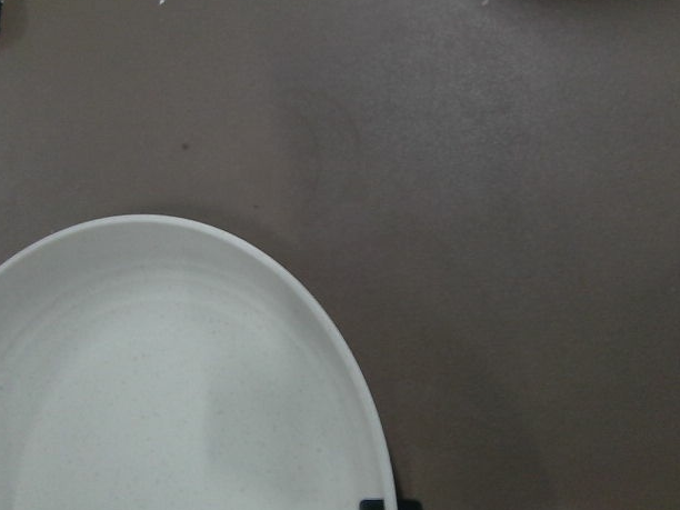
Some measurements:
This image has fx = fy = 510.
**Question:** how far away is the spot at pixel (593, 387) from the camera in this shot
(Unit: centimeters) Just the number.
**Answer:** 15.7

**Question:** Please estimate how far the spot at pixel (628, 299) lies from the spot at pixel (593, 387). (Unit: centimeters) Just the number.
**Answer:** 2.9

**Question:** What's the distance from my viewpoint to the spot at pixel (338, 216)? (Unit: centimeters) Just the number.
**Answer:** 19.1

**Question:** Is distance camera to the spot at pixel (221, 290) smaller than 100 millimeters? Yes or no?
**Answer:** No

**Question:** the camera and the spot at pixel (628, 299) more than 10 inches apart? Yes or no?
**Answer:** No

